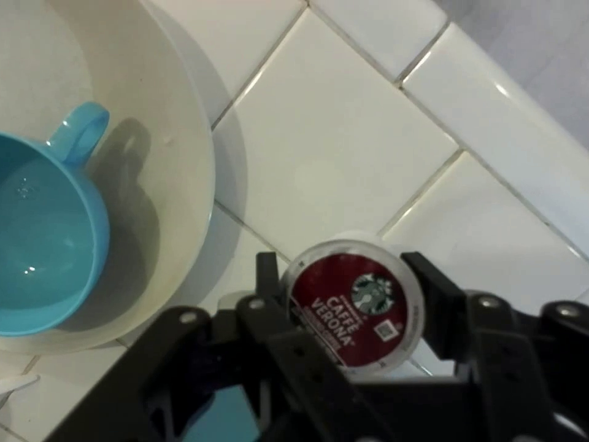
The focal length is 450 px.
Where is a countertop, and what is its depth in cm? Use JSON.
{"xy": [329, 140], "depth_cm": 24.4}
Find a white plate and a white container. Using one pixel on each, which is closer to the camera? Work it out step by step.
White plate: pixel (181, 154), depth ≈ 23.7 cm
White container: pixel (354, 306), depth ≈ 15.6 cm
Depths: 15.6 < 23.7
Closer to the camera: white container
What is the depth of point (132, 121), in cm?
24.1
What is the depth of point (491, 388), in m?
0.084
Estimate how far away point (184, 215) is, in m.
0.241
